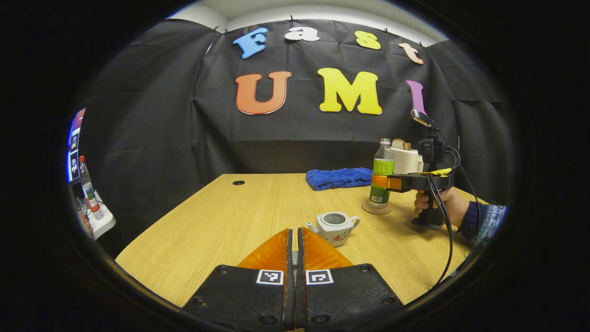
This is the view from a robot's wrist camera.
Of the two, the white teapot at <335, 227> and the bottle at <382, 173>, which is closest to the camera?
The white teapot, it seems.
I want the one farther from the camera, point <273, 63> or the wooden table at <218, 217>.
That would be point <273, 63>.
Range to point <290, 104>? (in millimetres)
Depth: 653mm.
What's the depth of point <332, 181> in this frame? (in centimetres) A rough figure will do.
Somewhere near 51cm.
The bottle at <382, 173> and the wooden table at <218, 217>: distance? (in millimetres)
I get 410mm.
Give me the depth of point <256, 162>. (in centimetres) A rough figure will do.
71cm, roughly.
